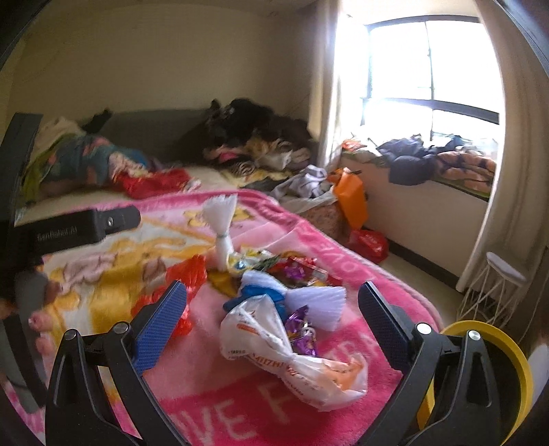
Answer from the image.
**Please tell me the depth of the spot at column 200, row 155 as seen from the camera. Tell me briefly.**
Its depth is about 2.06 m.

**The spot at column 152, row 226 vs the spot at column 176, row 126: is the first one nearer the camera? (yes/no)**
yes

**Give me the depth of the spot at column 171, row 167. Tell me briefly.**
1.69 m.

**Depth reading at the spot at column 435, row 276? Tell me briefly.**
1.17 m, roughly.

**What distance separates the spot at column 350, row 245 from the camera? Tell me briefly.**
Somewhere near 1.51 m.

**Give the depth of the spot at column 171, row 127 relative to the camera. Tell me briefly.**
Around 1.88 m.

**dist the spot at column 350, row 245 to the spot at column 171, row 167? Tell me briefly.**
About 1.65 m.

